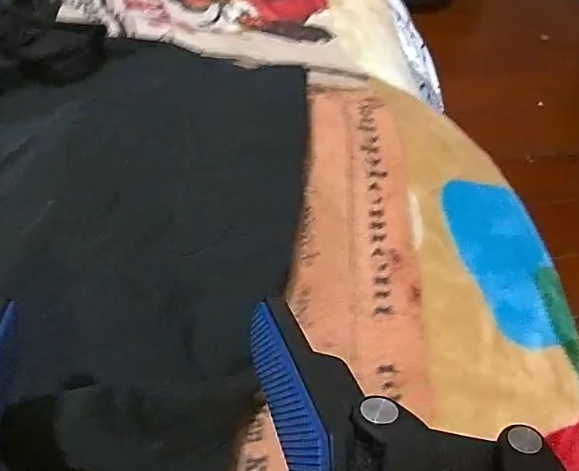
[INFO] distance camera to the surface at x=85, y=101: 0.257 m.
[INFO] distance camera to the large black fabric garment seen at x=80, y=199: 0.204 m.
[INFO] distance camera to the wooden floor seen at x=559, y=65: 1.255 m.
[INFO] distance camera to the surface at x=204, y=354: 0.177 m.
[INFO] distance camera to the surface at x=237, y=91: 0.257 m.
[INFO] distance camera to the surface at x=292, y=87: 0.262 m.
